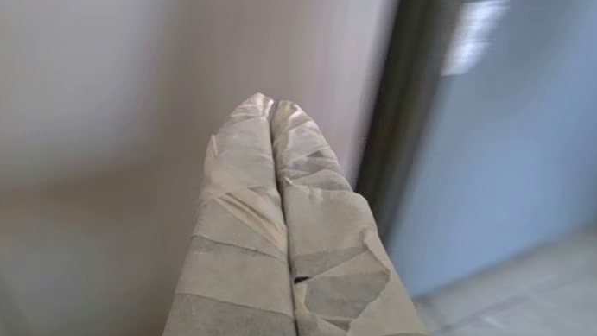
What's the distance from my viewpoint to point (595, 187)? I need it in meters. 1.171
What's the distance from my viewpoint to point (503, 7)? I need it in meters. 0.650
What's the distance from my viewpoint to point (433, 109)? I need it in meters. 0.731
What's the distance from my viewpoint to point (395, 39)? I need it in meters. 0.740
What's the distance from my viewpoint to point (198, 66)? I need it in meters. 0.601
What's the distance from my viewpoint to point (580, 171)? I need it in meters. 1.076
